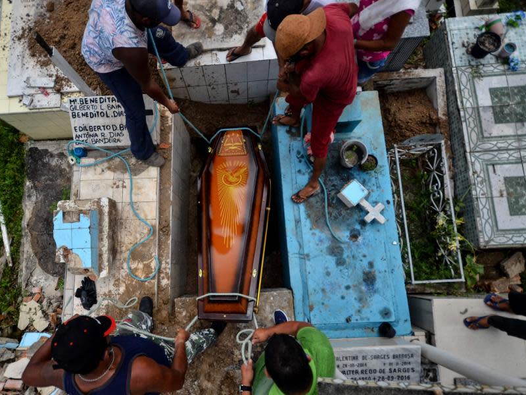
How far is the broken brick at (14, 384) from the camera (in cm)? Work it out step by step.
Endpoints: (4, 385), (23, 386)
True size ≈ 23.7 cm
Apparent size = √((23 − 4)² + (386 − 385)²) = 19 px
Focal length ≈ 310 px
Depth = focal length × true size / apparent size = 310 × 23.7 / 19 = 386.7 cm
